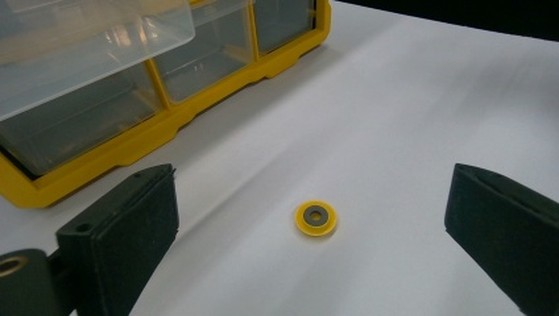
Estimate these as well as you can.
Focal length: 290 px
Which is farther out, the disc at pixel (315, 217) or the surface at (173, 120)? Tell me briefly. Answer: Looks like the surface at (173, 120).
Which is farther out, the surface at (198, 246) or the surface at (198, 166)? Tell me briefly. Answer: Looks like the surface at (198, 166).
Which is farther out, the surface at (327, 53) or the surface at (24, 112)? Tell me briefly. Answer: Looks like the surface at (327, 53).
Which is farther out, the surface at (206, 121) or the surface at (466, 282)? Tell me briefly. Answer: Looks like the surface at (206, 121).
